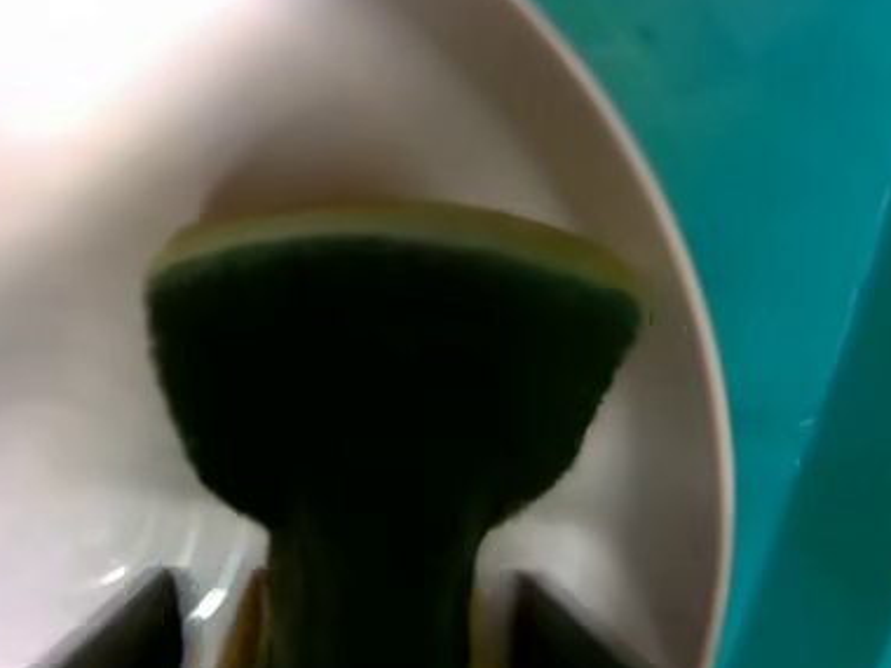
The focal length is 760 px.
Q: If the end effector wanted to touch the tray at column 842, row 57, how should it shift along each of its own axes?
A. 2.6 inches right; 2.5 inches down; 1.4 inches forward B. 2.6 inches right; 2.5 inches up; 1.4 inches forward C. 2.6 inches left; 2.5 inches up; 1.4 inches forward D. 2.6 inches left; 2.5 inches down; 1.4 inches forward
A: B.
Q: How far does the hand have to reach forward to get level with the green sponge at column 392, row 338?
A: 0.3 inches
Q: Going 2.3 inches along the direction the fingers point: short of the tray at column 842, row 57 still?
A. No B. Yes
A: A.
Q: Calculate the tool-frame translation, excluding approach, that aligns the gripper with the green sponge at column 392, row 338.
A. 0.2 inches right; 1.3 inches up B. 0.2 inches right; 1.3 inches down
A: A.
